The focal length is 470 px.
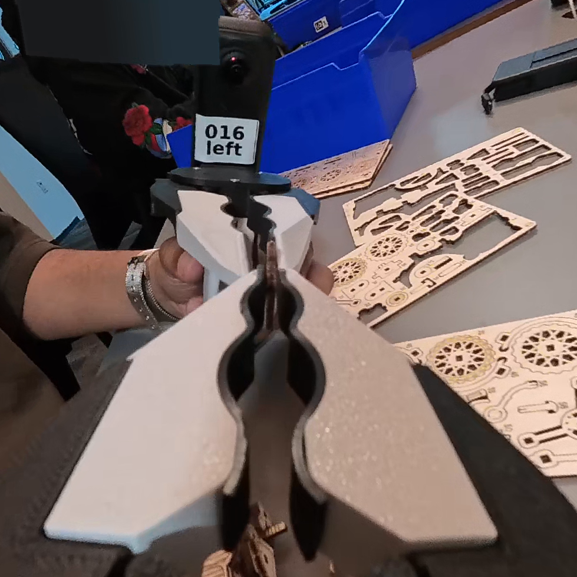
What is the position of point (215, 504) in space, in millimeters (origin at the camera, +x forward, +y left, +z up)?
(66, 11, -31)

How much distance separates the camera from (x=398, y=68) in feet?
1.93

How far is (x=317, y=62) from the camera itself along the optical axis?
2.333 ft

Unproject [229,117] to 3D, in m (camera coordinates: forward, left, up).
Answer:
(0.291, 0.037, 0.102)

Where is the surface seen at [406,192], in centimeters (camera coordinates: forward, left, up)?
(42.0, -10.1, 8.2)

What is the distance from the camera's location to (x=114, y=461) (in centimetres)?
7.2

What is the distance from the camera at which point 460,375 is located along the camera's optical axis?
0.24 metres

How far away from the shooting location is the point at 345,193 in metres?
0.49

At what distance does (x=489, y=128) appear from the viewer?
1.513 feet

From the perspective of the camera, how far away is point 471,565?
0.06 metres

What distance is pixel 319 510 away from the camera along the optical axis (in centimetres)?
6.9

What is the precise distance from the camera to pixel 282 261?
0.18 meters
